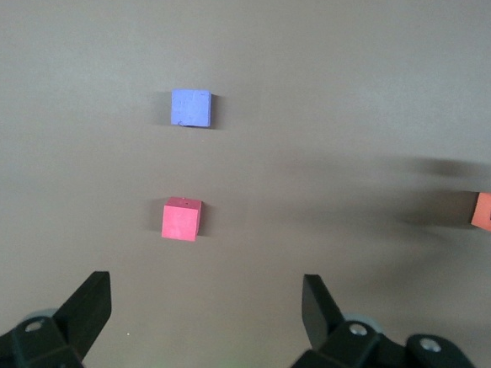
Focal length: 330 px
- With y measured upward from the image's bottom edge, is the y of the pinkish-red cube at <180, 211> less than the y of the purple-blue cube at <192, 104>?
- Yes.
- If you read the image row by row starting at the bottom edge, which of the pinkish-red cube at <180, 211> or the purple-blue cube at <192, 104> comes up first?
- The pinkish-red cube.
